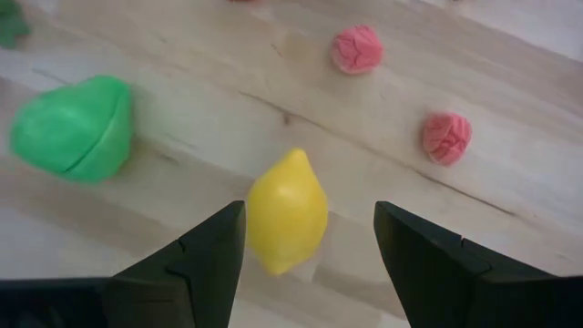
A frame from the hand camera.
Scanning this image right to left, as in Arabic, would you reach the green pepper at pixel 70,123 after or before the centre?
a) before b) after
b

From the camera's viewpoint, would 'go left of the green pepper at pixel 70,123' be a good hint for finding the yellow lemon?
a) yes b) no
b

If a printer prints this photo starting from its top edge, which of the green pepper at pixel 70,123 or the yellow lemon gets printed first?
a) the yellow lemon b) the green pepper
b

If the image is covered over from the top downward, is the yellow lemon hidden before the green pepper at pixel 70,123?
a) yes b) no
b

